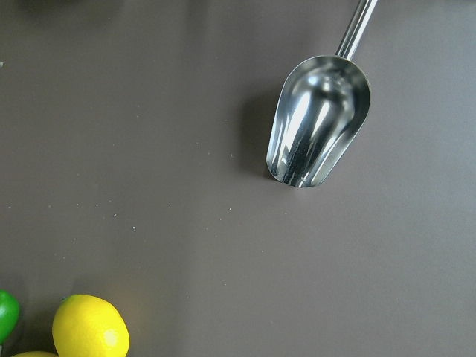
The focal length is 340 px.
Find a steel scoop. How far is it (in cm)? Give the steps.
Pixel: (316, 123)
Endpoints: (286, 80), (370, 103)
Apparent size = √((370 - 286)² + (103 - 80)²) = 87 px
Physical size ≈ 9.4 cm
Distance = focal length · physical size / apparent size = 340 · 9.4 / 87 = 36.7 cm
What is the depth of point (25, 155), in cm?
40.6
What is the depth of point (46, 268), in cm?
39.8
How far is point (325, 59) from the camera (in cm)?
37.3
